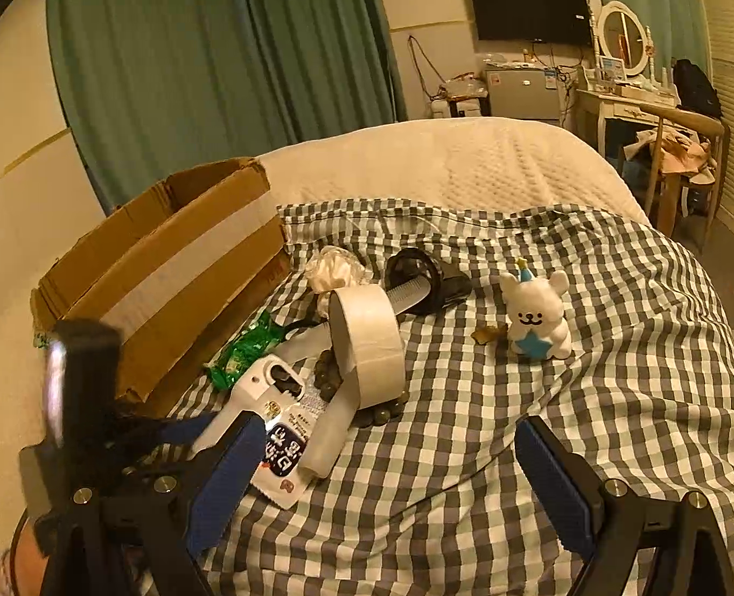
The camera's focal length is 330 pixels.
Where along the depth axis is pixel (398, 419), counting from the camera? No need to be exact.
23 cm

Let me know how far beyond pixel (543, 407) pixel (162, 191) sits along the viewing direction. No need to be exact.
22 cm

Pixel (231, 67) and pixel (545, 359): which of them is farther from the lens?
Pixel (231, 67)

Report the depth value at pixel (312, 97). No need to be exact.
217 cm

Camera distance of pixel (565, 148)? No need to be exact.
35 cm

Based on this photo, what's the distance between pixel (565, 148) and pixel (545, 359)? No need to be exact.
30 cm

